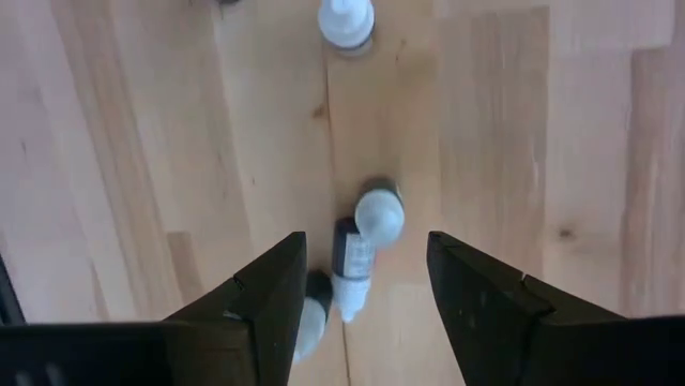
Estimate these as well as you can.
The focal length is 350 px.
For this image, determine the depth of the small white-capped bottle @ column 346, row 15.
About 4.0 inches.
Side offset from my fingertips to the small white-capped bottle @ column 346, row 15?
Looks like 0.3 inches to the left.
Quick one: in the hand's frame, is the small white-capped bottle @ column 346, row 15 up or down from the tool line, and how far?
That's 2.7 inches up, gripper frame.
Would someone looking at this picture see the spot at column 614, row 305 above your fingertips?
No.
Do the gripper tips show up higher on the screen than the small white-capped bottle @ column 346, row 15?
No.
